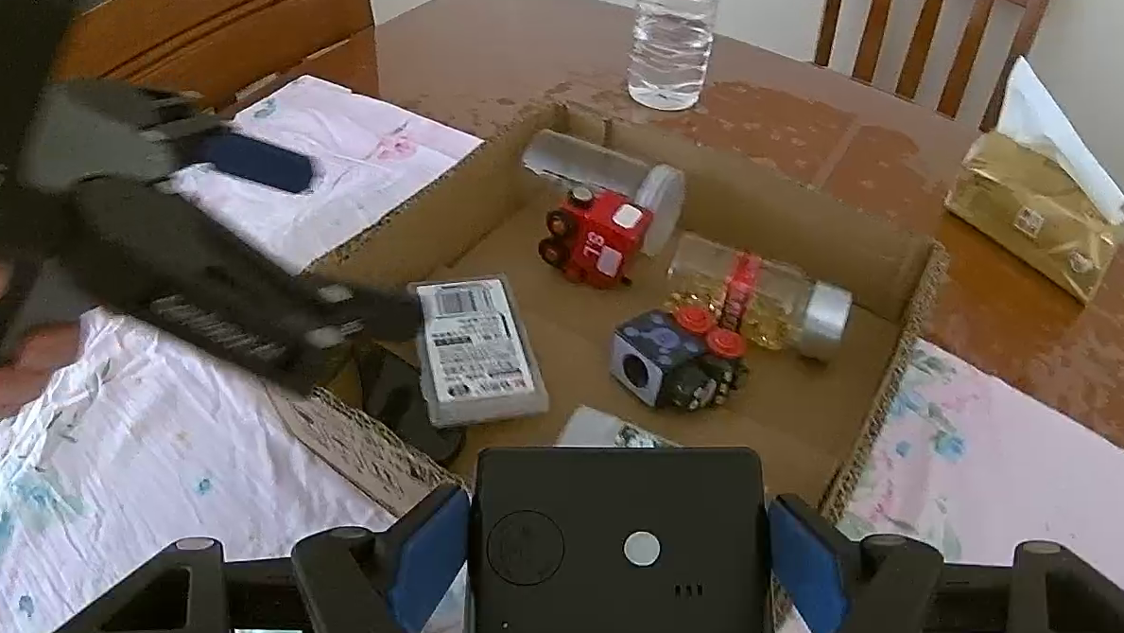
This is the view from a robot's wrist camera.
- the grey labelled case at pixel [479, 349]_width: 0.053 meters.
